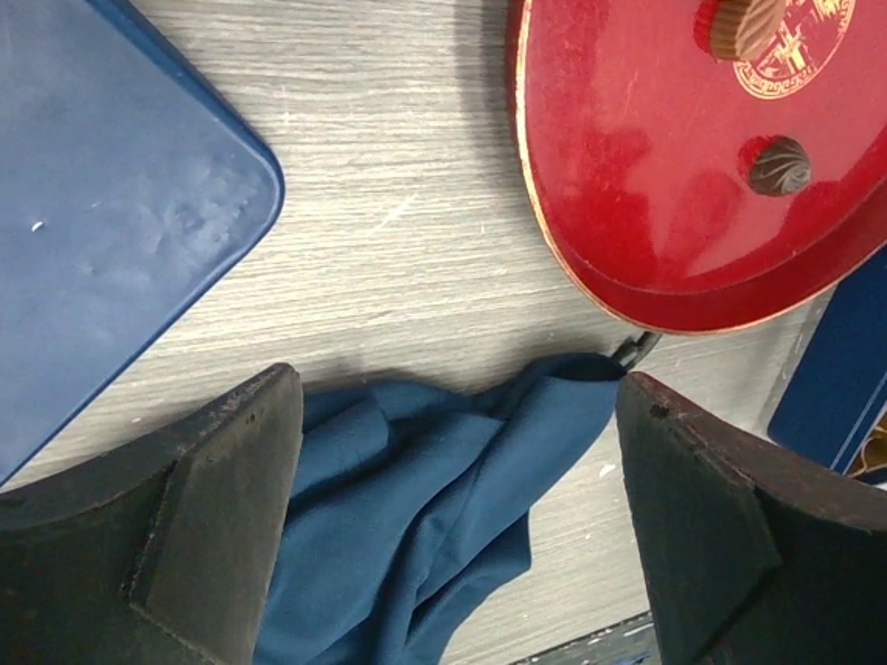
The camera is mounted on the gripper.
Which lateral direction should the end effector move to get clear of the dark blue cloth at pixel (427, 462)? right
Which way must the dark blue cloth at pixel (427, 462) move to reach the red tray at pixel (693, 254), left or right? right
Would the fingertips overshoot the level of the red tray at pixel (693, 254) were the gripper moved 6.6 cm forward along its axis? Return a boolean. false
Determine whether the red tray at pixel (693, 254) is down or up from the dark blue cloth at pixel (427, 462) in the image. up
